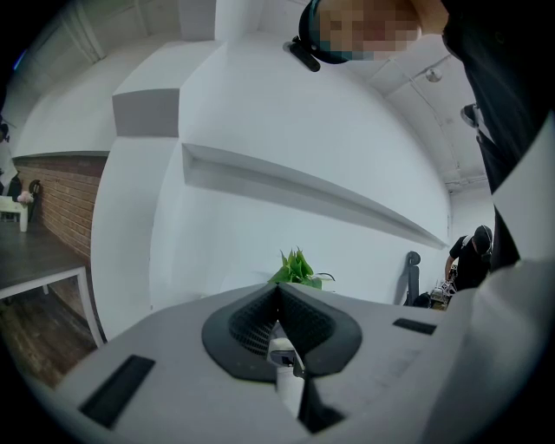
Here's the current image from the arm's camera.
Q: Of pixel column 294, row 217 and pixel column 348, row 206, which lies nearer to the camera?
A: Pixel column 294, row 217.
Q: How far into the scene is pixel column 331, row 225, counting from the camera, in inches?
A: 31.7 inches.
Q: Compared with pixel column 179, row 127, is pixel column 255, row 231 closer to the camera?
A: No.
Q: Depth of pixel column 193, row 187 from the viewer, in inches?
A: 23.7 inches.
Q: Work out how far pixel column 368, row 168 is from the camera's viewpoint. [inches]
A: 28.0 inches.
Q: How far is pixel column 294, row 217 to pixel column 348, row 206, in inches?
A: 16.8 inches.
